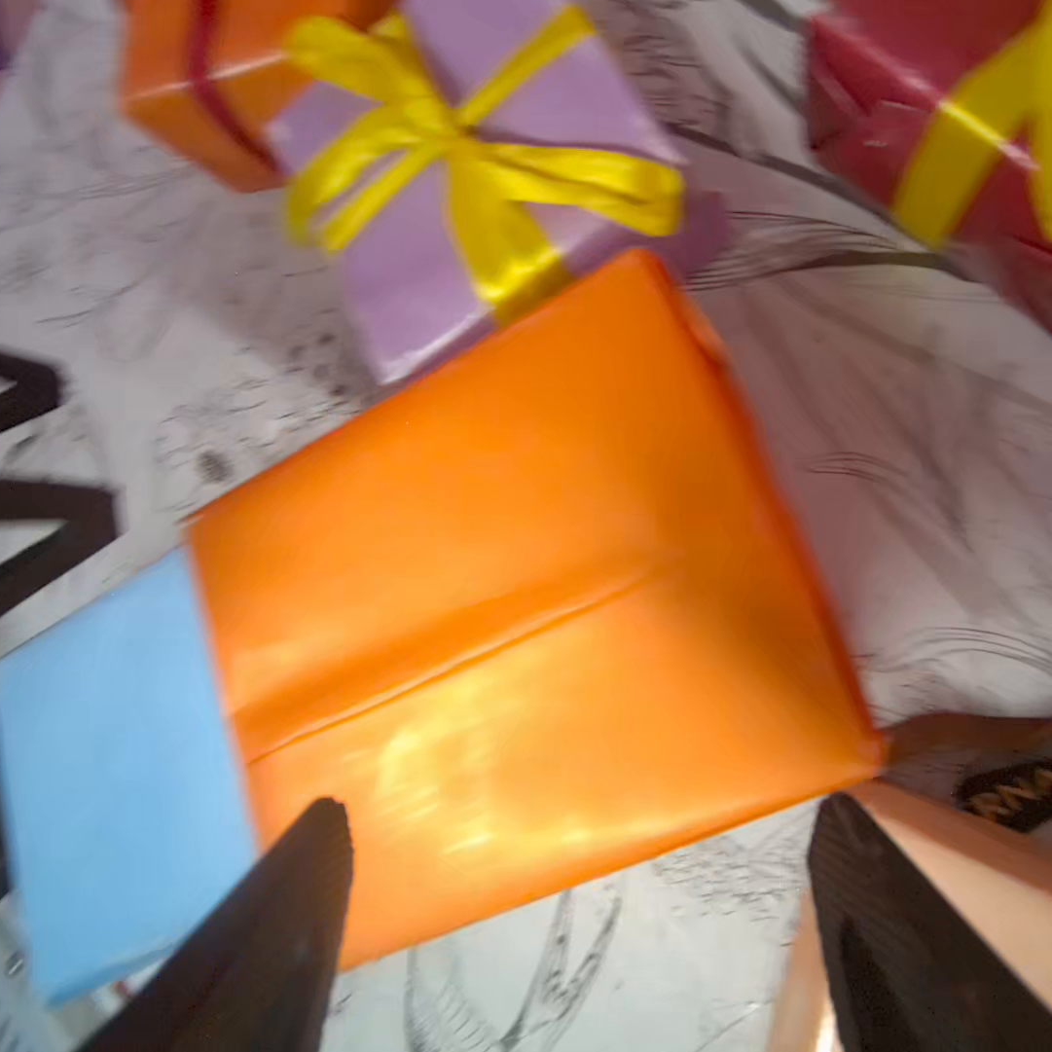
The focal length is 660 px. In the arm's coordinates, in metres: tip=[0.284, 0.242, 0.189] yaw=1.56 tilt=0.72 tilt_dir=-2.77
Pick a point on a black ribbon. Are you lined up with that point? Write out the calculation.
Black ribbon: at (1024, 782)
Spot straight below the gripper: (671, 738)
Gap right in the picture ≈ 0.103 m
Gap up in the picture ≈ -0.026 m
Picture right, in the arm's axes = (cos(yaw), sin(yaw)) = (cos(1.56), sin(1.56)) = (0.011, 1.000)
Picture up, in the arm's axes = (-sin(yaw), cos(yaw)) = (-1.000, 0.011)
Move = gap right × picture right + gap up × picture up = 0.103 × (0.011, 1.000) + (-0.026) × (-1.000, 0.011) = (0.027, 0.103) m
New position = tip + move = (0.284, 0.242) + (0.027, 0.103) = (0.311, 0.345) m
Distance to move = √(0.027² + 0.103²) = 0.106 m
Lined up (within 0.02 m)? 0.106 ≥ 0.02, so no
